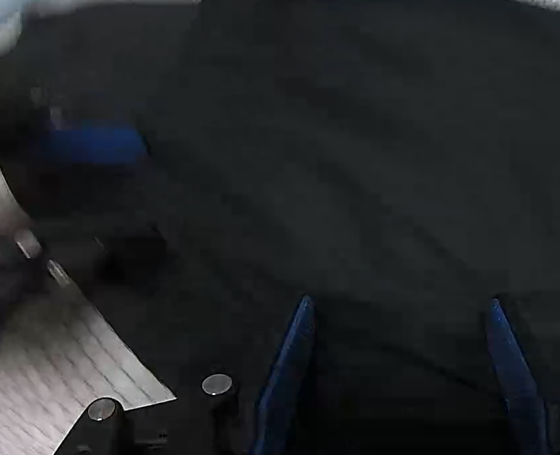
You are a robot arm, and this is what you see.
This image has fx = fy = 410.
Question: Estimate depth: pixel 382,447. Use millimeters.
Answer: 100 mm

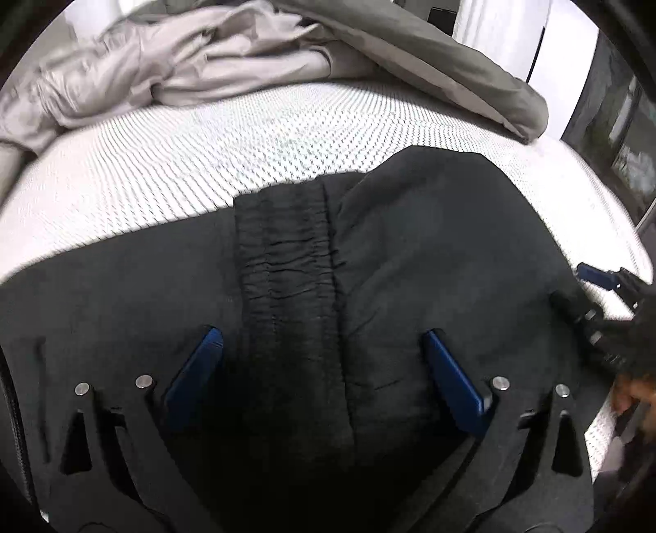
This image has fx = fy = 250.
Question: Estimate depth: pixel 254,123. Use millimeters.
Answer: 320 mm

